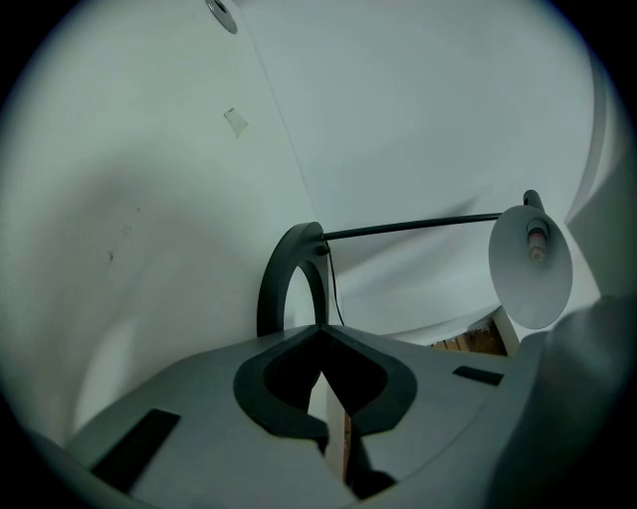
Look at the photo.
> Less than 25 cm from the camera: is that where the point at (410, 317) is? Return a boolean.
false
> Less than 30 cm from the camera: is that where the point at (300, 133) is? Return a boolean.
true
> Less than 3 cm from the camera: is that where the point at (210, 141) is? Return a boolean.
false
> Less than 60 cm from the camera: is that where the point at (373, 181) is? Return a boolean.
true
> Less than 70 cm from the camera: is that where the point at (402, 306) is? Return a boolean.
true
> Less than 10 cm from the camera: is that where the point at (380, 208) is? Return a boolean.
false
